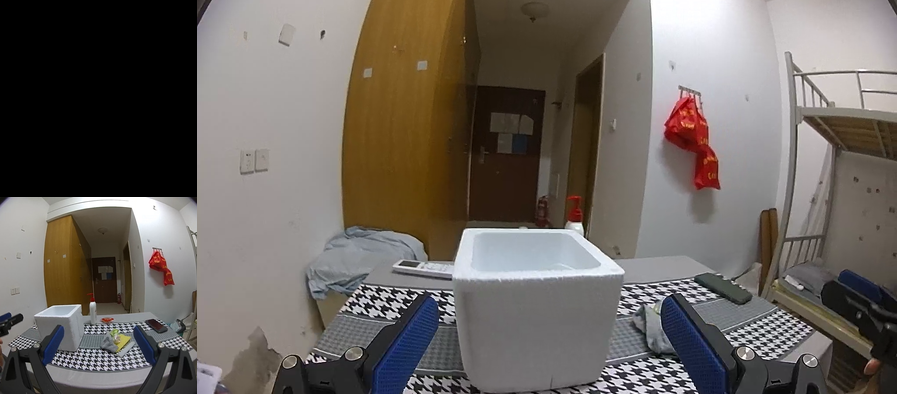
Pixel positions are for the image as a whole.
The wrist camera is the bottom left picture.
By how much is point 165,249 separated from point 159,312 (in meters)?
1.19

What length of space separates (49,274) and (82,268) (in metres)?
1.07

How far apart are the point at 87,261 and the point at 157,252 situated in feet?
7.80

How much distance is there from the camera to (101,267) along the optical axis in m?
4.02

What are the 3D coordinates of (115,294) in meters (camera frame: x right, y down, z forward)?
(0.762, -0.054, 4.159)

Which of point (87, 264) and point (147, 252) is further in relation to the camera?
point (87, 264)

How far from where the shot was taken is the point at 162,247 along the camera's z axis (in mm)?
1238

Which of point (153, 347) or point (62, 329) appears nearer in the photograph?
point (153, 347)

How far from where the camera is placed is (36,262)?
4.493 feet

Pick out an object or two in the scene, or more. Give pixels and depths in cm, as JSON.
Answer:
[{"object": "grey cloth", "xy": [108, 343], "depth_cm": 33.6}, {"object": "green-and-yellow packet", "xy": [115, 335], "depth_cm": 36.5}, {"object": "pump bottle", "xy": [93, 312], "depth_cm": 57.2}, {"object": "white foam stick", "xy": [126, 349], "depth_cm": 31.3}, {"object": "table", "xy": [136, 317], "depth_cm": 64.7}, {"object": "yellow sponge", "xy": [124, 340], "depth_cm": 37.0}]

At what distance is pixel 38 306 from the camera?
145.1 centimetres

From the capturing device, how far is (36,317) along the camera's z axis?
1.016ft

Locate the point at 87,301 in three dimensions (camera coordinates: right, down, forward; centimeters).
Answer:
(-35.4, 19.7, 298.5)

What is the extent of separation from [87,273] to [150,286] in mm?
2176

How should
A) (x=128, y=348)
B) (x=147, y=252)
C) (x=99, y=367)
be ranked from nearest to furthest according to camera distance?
(x=99, y=367) < (x=128, y=348) < (x=147, y=252)

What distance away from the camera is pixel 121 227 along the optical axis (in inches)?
82.43

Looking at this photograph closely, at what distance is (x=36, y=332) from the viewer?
0.46 m

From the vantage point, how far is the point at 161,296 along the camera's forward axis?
4.529 feet
